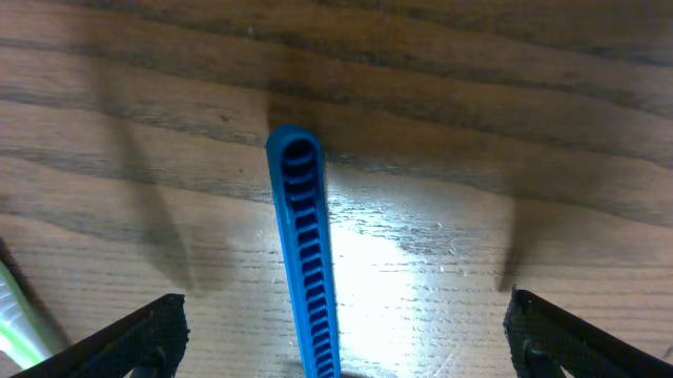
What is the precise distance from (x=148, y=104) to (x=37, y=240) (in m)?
0.056

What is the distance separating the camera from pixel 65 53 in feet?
0.237

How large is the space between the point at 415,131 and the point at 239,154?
42 millimetres

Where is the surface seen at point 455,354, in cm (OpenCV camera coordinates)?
(3.9, 5.5, 11.3)

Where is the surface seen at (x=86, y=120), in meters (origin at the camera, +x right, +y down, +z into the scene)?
(-0.059, -0.016, 0.079)

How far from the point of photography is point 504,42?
0.231 ft

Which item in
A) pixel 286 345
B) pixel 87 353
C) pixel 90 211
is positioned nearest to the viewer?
pixel 87 353

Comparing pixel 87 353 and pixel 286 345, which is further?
pixel 286 345

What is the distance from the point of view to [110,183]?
3.39 inches

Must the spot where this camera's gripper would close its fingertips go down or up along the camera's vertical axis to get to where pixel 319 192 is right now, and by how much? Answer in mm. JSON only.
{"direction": "up", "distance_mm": 33}

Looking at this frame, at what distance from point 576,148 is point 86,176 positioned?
0.120m

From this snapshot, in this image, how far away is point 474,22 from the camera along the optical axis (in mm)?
69

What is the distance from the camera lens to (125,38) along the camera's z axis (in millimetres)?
71

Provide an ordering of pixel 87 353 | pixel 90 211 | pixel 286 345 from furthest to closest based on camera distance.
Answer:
pixel 286 345, pixel 90 211, pixel 87 353

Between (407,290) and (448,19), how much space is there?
7.2cm

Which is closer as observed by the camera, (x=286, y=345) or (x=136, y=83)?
(x=136, y=83)

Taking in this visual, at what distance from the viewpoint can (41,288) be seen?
0.335ft

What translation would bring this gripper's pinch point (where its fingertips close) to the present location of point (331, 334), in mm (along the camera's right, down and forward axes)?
(-1, 9, 6)

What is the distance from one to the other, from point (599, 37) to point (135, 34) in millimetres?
96

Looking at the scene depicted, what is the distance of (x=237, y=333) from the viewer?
4.31 inches

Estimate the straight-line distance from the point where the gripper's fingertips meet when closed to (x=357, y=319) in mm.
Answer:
14

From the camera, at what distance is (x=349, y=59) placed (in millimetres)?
72

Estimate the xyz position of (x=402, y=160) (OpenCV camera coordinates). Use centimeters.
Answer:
(1.5, -0.7, 8.2)

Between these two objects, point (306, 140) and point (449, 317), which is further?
point (449, 317)

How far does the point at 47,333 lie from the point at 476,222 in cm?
13.9

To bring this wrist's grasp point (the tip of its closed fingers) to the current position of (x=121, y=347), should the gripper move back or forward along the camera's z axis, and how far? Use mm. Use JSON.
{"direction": "back", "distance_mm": 26}

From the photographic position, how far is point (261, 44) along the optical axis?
0.071 meters
